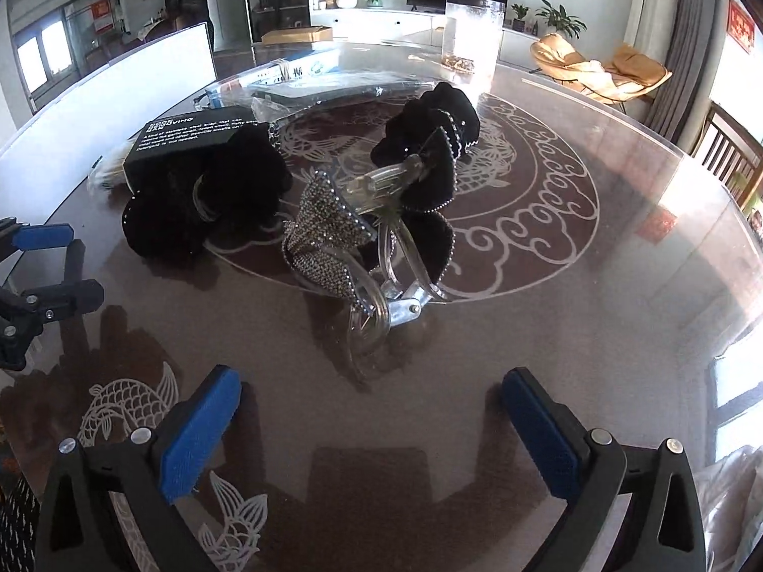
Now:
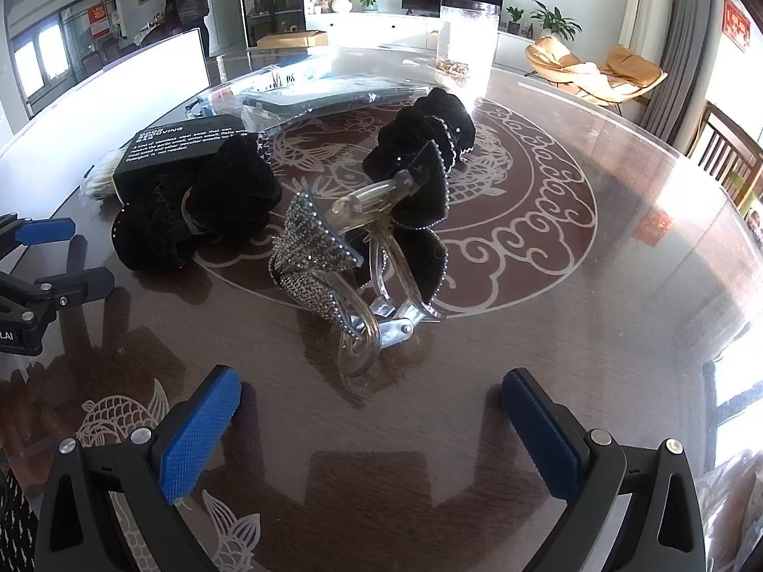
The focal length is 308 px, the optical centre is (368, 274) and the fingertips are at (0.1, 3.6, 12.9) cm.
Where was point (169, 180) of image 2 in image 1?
[180, 168]
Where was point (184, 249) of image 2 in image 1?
[195, 236]
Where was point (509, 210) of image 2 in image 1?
[513, 201]
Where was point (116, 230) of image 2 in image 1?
[126, 217]
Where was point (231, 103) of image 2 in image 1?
[240, 95]
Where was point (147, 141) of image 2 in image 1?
[157, 131]
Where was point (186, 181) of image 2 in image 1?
[197, 169]
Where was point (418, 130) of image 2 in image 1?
[425, 122]
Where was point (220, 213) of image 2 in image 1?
[232, 199]
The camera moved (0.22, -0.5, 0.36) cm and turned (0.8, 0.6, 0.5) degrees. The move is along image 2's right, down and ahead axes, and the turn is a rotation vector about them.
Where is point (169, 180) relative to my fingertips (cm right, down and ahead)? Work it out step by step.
Match in image 1: (180, 168)
Lens distortion: too large to triangulate
Depth ~ 15.1 cm
Right of the camera ~ -12.0 cm
Down from the camera ~ -5.7 cm
From the fingertips = (right, down, depth) - fingertips = (-12.0, -5.7, 15.1) - (0.1, 3.6, 12.9) = (-12.1, -9.3, 2.2) cm
Between the fingers? no
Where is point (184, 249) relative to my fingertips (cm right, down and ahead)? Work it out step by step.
Match in image 1: (195, 236)
Lens distortion: too large to triangulate
Depth ~ 14.6 cm
Right of the camera ~ -10.0 cm
Down from the camera ~ -1.3 cm
From the fingertips = (right, down, depth) - fingertips = (-10.0, -1.3, 14.6) - (0.1, 3.6, 12.9) = (-10.1, -4.9, 1.7) cm
Between the fingers? no
